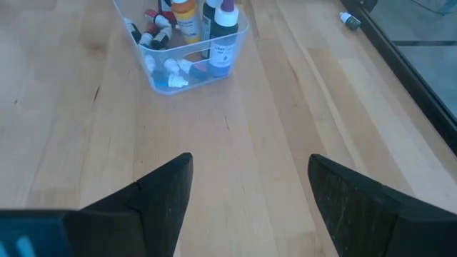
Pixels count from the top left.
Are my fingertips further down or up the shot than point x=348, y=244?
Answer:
up
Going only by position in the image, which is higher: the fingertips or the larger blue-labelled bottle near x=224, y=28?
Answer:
the larger blue-labelled bottle near x=224, y=28
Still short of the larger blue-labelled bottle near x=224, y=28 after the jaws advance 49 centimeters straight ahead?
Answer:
nope
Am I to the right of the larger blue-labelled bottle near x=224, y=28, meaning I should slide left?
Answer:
yep
